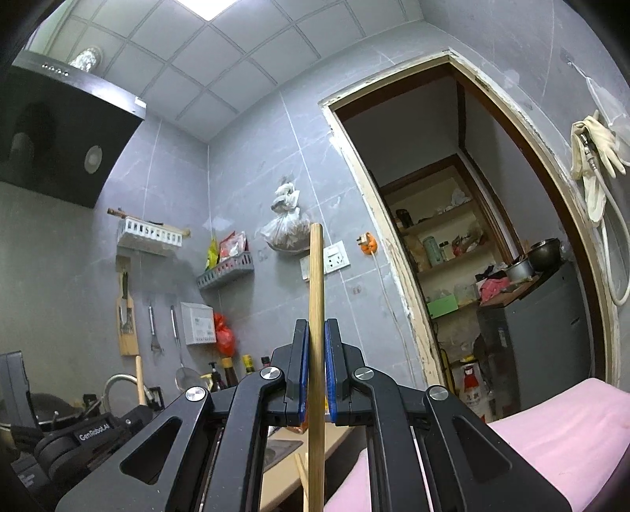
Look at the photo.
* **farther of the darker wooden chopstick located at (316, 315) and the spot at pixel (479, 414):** the spot at pixel (479, 414)
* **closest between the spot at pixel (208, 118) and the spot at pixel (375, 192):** the spot at pixel (375, 192)
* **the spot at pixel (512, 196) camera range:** 113.1 cm
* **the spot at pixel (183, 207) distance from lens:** 103.6 cm
